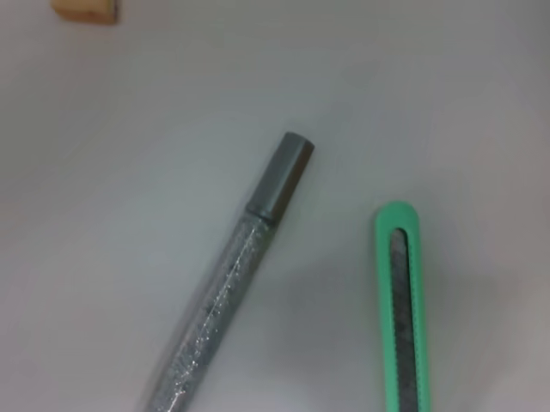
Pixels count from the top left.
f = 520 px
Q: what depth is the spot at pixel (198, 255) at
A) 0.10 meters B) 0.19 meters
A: B
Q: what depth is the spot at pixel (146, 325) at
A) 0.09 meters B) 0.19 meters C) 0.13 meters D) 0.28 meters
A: B
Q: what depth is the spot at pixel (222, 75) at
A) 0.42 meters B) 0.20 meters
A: B
